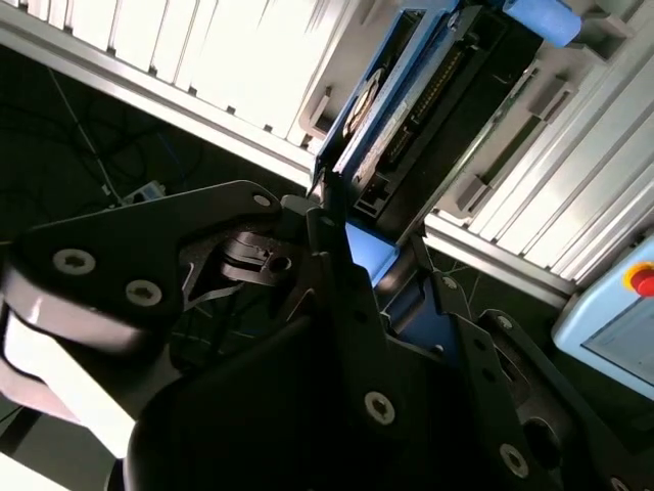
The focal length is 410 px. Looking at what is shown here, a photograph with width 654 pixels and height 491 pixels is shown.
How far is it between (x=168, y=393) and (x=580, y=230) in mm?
496

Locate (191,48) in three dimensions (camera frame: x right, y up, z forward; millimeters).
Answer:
(-122, 178, 366)

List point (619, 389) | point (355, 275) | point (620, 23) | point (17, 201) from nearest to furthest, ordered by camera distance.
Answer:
point (355, 275) → point (620, 23) → point (17, 201) → point (619, 389)

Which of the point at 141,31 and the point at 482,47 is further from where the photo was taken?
the point at 141,31

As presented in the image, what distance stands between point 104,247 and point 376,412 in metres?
0.056

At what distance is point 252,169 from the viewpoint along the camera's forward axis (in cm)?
126.1

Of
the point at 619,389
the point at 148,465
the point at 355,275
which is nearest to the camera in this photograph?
the point at 148,465

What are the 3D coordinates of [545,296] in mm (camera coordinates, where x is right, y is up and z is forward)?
(267, -64, 488)

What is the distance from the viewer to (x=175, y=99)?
38.9cm

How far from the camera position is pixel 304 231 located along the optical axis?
11.4 centimetres

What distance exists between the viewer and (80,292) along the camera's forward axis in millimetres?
63

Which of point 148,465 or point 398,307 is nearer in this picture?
point 148,465

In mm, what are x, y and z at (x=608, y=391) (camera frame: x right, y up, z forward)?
(1170, -611, 1652)

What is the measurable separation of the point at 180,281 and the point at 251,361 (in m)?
0.020

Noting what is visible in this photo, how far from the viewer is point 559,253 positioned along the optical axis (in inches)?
18.26

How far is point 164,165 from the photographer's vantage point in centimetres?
126.1

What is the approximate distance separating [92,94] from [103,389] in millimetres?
1357

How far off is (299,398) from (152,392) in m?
0.024

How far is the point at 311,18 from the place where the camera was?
0.351 metres

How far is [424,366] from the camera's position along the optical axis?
88 millimetres

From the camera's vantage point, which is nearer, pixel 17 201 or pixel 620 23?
pixel 620 23

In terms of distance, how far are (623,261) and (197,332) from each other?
1404mm

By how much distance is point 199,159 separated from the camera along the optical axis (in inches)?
49.15
